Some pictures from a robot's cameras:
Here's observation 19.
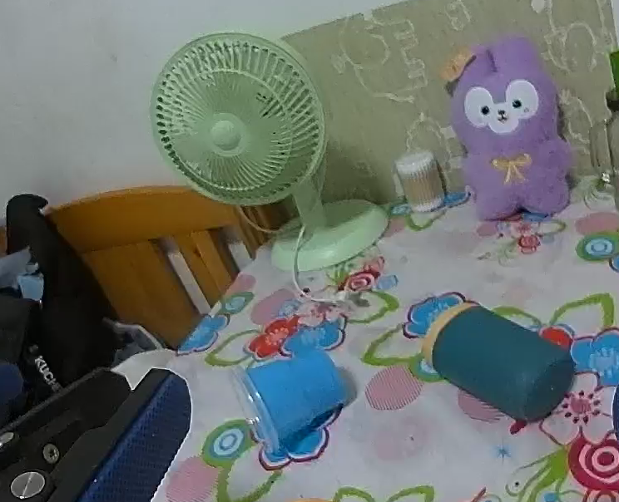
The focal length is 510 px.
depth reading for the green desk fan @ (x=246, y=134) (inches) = 22
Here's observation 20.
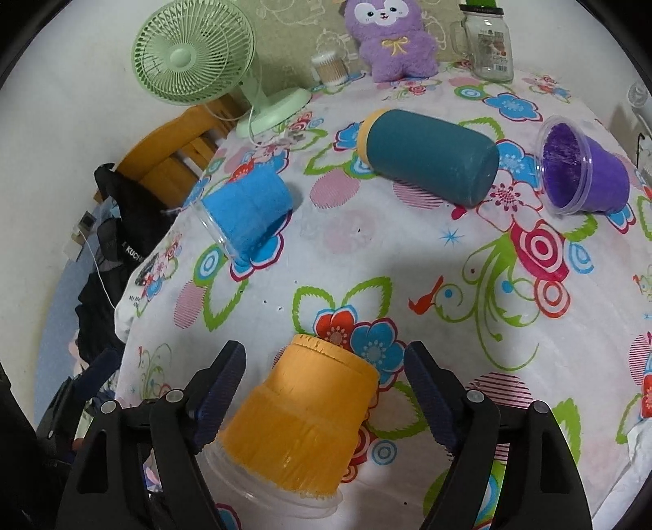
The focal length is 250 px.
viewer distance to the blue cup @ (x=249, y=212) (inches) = 8
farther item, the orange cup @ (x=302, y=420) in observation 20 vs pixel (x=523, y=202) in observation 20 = pixel (x=523, y=202) in observation 20
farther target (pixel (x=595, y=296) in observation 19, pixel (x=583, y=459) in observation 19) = pixel (x=595, y=296) in observation 19
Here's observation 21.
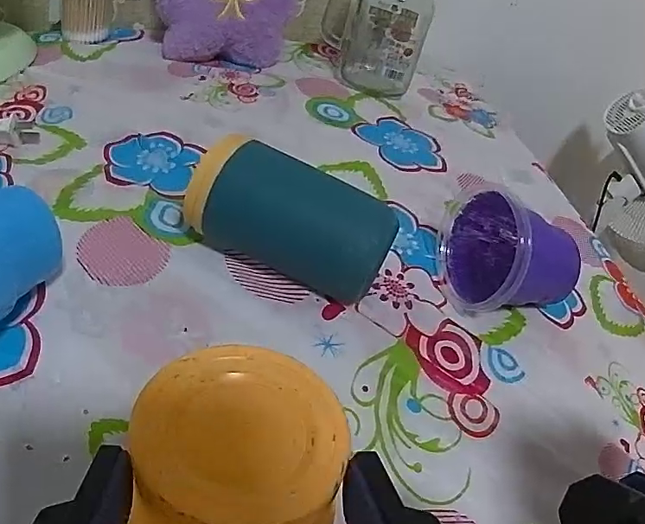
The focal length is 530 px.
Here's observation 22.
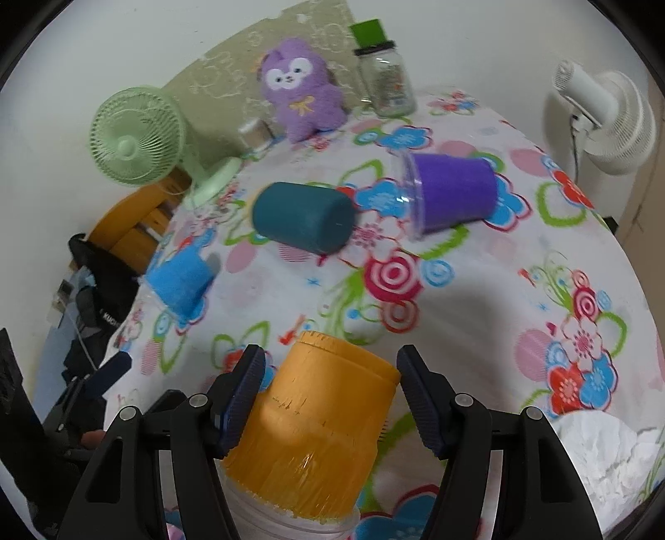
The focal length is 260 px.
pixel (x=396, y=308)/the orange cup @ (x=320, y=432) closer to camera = orange cup @ (x=320, y=432)
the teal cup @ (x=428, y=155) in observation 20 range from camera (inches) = 6
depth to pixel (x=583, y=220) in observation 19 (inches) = 21
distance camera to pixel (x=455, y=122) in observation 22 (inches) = 12
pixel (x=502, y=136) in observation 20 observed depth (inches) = 7
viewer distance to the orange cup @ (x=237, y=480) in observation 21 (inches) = 4
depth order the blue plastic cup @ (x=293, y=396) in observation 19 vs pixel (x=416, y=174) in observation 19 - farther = pixel (x=416, y=174) in observation 19
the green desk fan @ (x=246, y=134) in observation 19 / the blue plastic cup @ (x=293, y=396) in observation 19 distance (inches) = 12
